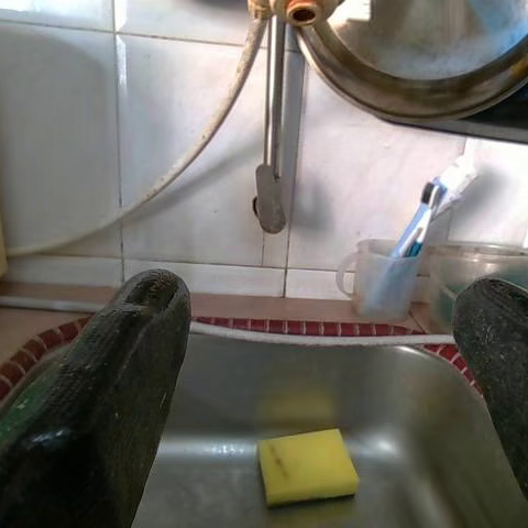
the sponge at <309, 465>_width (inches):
4
